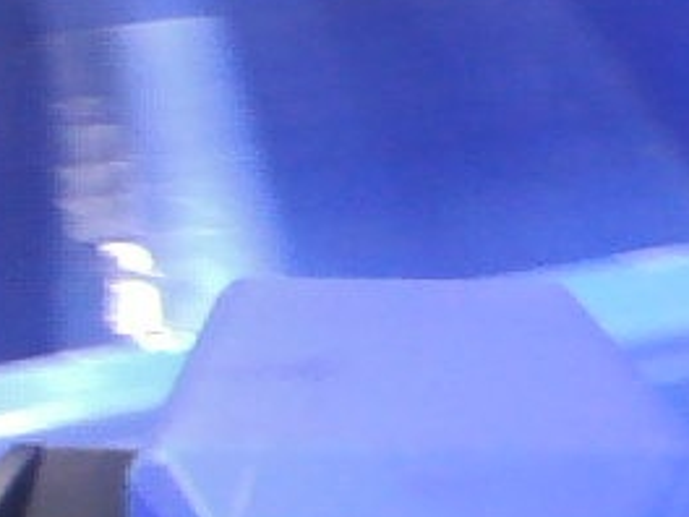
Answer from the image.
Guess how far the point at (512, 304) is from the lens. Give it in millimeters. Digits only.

133

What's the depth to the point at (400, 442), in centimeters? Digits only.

9.2

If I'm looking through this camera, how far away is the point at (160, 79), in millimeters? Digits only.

659

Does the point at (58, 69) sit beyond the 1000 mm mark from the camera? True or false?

False.

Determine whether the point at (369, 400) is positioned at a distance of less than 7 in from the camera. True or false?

True.

